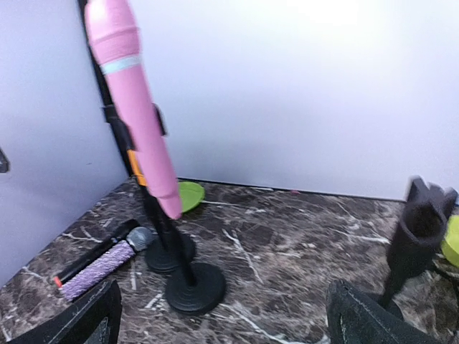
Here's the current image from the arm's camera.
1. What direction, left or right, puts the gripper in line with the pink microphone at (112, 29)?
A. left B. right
A. left
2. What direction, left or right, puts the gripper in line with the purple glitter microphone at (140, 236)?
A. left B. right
A. left
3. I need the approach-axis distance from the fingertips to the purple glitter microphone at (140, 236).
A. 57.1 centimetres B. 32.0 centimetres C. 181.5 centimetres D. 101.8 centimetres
B. 32.0 centimetres
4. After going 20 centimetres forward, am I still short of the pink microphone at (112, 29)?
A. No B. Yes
A. No
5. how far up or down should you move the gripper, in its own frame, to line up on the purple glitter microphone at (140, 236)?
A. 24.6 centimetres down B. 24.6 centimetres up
A. 24.6 centimetres down
